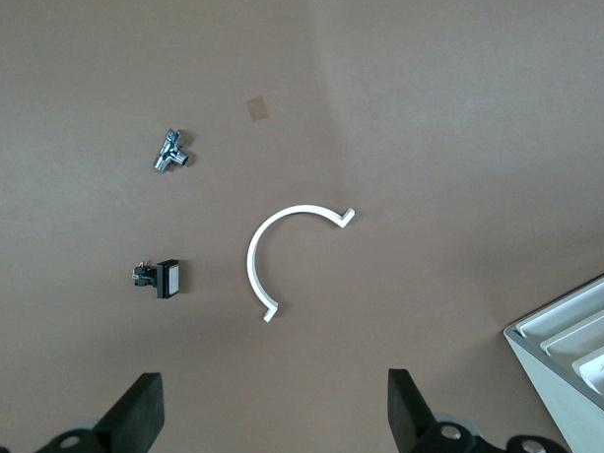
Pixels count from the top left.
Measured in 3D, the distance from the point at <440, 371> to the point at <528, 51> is 46.4 centimetres.
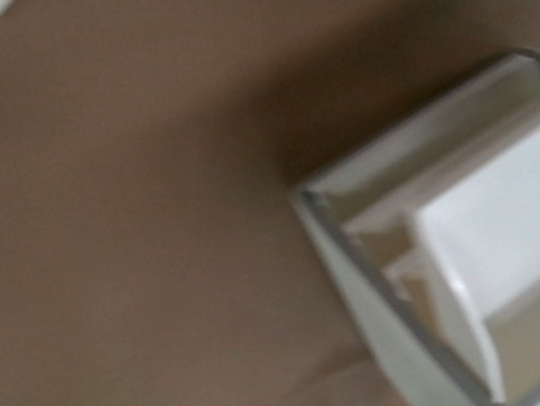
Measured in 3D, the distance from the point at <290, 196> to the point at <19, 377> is 28.8 centimetres.
